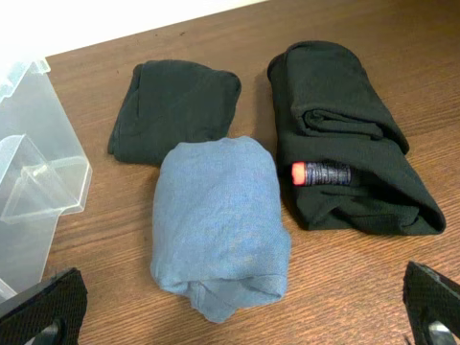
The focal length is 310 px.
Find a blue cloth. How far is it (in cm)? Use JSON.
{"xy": [220, 255], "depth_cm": 18.3}
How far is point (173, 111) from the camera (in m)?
0.297
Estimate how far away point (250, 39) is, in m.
0.493
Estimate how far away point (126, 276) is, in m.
0.242
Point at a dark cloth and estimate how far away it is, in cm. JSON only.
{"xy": [335, 125], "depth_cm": 26.0}
